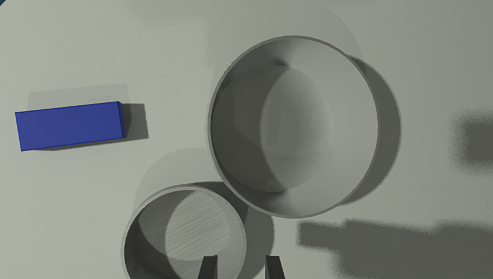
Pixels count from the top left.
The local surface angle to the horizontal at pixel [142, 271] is 76°.
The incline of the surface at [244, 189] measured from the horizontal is 75°.
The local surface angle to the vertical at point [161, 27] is 90°.
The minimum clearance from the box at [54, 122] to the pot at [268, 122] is 46 millimeters.
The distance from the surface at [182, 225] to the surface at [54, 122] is 97 millimeters.
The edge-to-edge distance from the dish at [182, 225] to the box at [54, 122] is 37 millimeters.
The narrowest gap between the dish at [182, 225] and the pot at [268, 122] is 6 millimeters.
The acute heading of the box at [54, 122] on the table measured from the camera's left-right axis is 8°.
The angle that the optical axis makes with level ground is 77°.
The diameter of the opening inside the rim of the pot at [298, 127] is 99 millimeters.
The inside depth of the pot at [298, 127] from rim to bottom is 44 millimeters.
